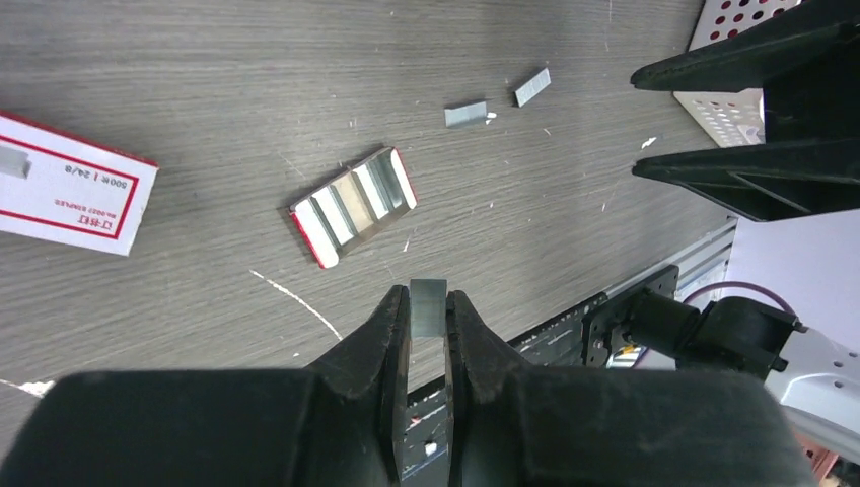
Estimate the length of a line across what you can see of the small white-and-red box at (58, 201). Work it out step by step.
Actual size ~ 4.0 cm
Opposite edges: (46, 240), (80, 138)
Apparent size = sqrt((80 - 46)**2 + (240 - 138)**2) = 108 px
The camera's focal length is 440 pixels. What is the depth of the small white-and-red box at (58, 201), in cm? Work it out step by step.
Distance = focal length * actual size / apparent size = 440 * 4.0 / 108 = 16.3 cm
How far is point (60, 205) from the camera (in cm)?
16.1
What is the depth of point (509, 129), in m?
0.316
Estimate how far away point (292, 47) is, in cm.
20.9
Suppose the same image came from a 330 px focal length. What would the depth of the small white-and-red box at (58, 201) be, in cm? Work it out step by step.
Distance = focal length * actual size / apparent size = 330 * 4.0 / 108 = 12.2 cm
